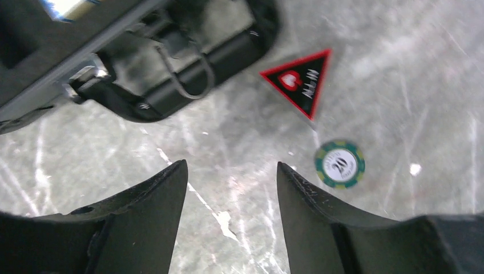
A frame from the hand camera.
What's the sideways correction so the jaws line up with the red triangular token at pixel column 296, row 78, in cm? 4.8 centimetres to the right.
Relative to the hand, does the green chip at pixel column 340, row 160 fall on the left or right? Right.
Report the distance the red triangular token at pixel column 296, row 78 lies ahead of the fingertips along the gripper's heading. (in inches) 3.0 inches.
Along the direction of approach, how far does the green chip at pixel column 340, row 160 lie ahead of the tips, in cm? 4.0 centimetres.
